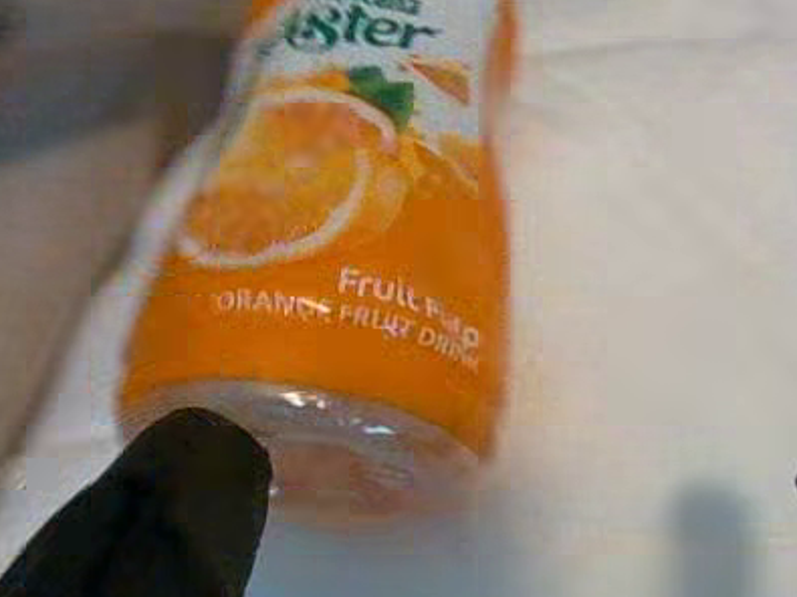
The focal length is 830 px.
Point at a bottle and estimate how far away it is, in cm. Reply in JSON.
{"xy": [327, 307], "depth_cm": 12.0}
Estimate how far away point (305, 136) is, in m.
0.134
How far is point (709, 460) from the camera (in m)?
0.164
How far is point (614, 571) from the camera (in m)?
0.156
